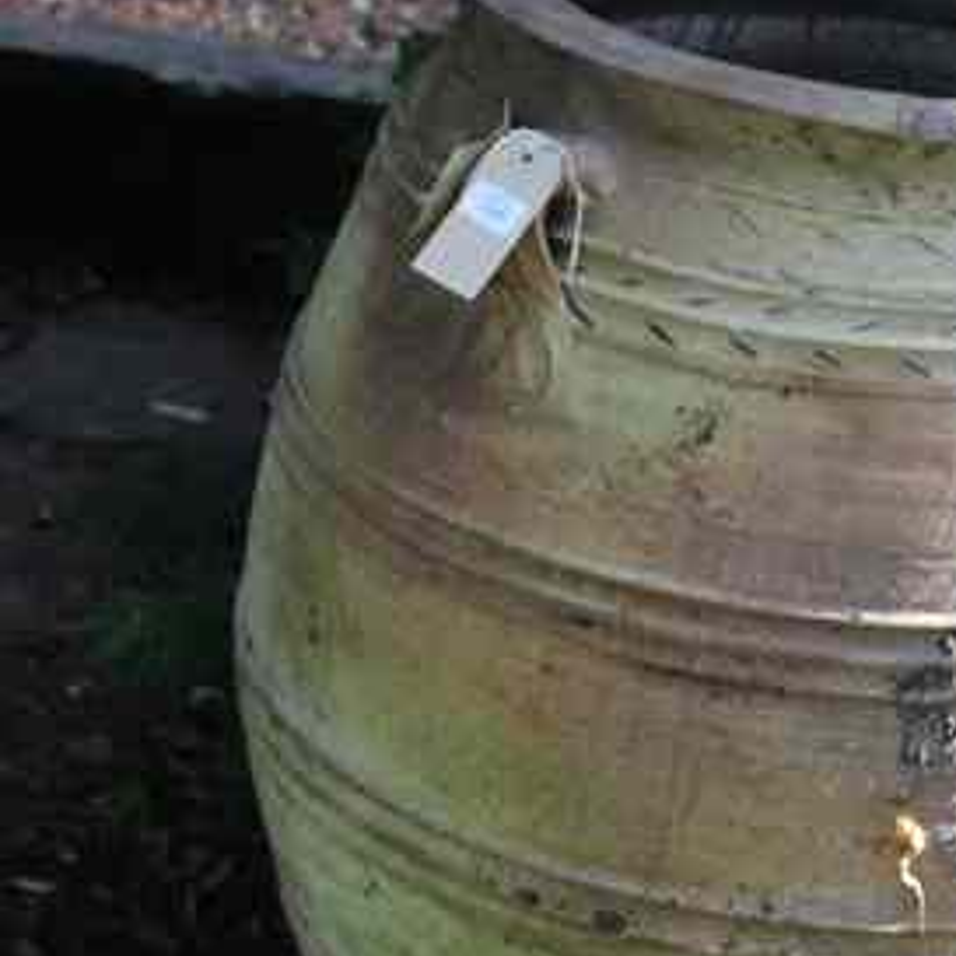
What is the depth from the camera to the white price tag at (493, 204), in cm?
237.1
